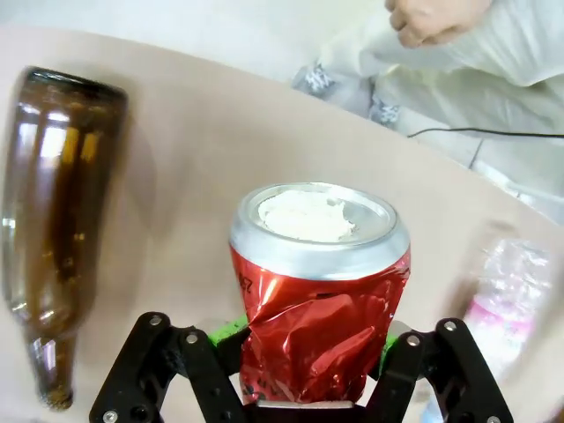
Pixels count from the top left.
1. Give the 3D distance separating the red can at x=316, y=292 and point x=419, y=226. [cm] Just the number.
11.9
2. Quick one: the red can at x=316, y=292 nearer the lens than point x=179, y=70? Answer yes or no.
yes
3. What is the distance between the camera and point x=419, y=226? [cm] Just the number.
18.7
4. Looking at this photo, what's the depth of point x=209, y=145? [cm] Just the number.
15.2
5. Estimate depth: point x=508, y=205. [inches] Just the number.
7.9
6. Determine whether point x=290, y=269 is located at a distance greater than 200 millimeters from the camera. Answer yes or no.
no
